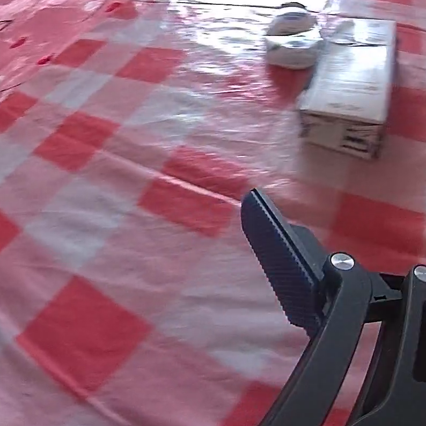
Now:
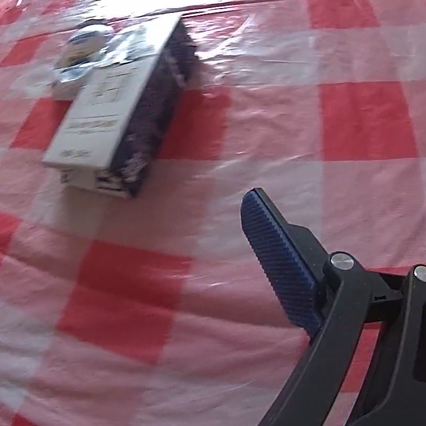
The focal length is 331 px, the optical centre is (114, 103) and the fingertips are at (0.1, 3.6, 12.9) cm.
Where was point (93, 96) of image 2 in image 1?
[339, 64]
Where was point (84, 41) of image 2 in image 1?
[296, 18]
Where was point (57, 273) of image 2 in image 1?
[309, 221]
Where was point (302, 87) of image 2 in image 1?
out of view
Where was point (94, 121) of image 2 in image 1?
[352, 84]
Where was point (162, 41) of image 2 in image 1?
[390, 36]
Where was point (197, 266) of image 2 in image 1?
out of view
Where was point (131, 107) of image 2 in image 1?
[386, 80]
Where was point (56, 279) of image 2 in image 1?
[310, 226]
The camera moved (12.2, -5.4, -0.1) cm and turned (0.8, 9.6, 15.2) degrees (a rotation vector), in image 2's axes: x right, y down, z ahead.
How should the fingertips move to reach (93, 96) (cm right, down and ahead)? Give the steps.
In image 1: (339, 64)
Lens distortion: too large to triangulate
Estimated depth: about 21.0 cm
Right of the camera = (x - centre x) * depth / focal length = (93 - 114) * 21.0 / 331 = -1.3 cm
Down from the camera = (y - centre y) * depth / focal length = (96 - 103) * 21.0 / 331 = -0.4 cm
Offset = (right, down, depth) - fingertips = (-1.3, -0.4, 21.0) - (0.1, 3.6, 12.9) = (-1.4, -4.0, 8.1) cm
Is that point where the fingertips would close? no
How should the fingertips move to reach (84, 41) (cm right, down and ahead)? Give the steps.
In image 1: (296, 18)
Lens distortion: too large to triangulate
Estimated depth: about 28.8 cm
Right of the camera = (x - centre x) * depth / focal length = (84 - 114) * 28.8 / 331 = -2.6 cm
Down from the camera = (y - centre y) * depth / focal length = (41 - 103) * 28.8 / 331 = -5.4 cm
Offset = (right, down, depth) - fingertips = (-2.6, -5.4, 28.8) - (0.1, 3.6, 12.9) = (-2.7, -9.0, 15.9) cm
Is that point where the fingertips would close? no
